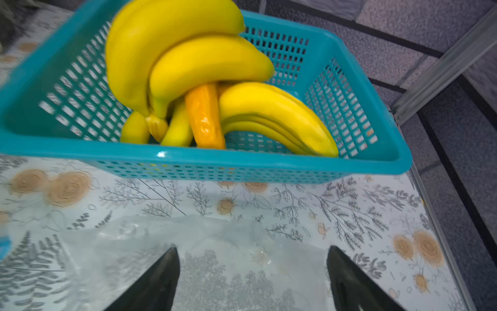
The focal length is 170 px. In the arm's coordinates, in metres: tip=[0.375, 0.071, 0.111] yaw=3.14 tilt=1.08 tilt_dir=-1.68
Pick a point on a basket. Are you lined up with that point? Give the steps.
Basket: pixel (242, 158)
Spot straight below the gripper: (230, 271)
Offset right in the image ≈ -0.007 m (as if seen from straight overhead; perspective puts the point's pixel right of the landing spot)
Offset up in the image ≈ 0.063 m
Image right, in the arm's axes = (cos(yaw), sin(yaw)) = (cos(3.14), sin(3.14)) = (-1.000, 0.002)
Image up, in the arm's axes = (-sin(yaw), cos(yaw)) = (-0.002, -1.000)
Move = offset right * image right + offset up * image up = -0.007 * (-1.000, 0.002) + 0.063 * (-0.002, -1.000) = (0.007, -0.063) m
Target = tip + move = (0.375, 0.071) + (0.007, -0.063) = (0.382, 0.008) m
Length of the move = sqrt(0.007^2 + (-0.063)^2) = 0.063 m
Lined up (within 0.02 m)? 0.063 >= 0.02, so no
